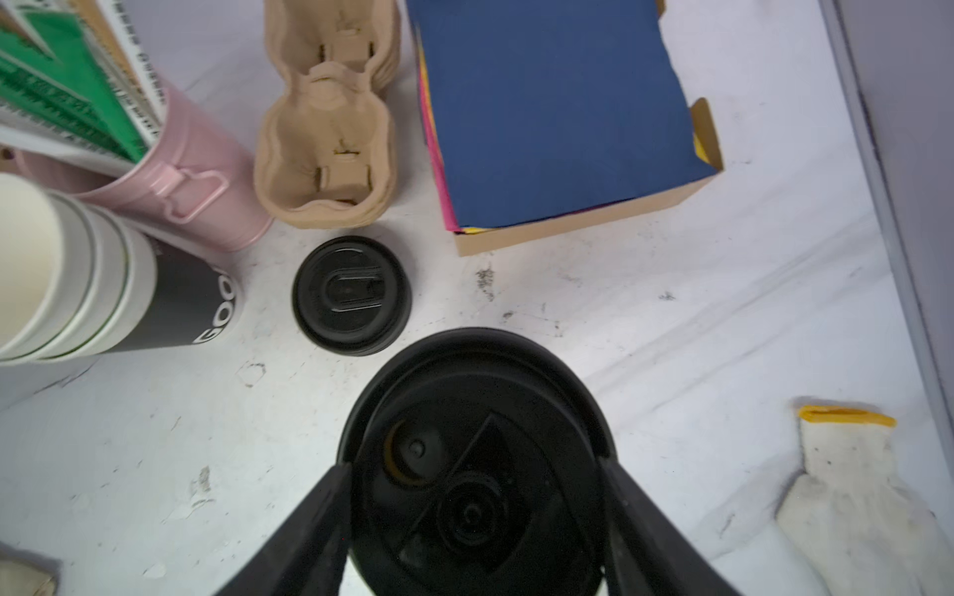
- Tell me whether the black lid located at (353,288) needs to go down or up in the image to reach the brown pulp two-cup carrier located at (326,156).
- Up
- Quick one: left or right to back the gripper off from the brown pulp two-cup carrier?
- Right
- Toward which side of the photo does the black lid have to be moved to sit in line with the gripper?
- Right
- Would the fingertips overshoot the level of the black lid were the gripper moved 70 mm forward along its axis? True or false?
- False
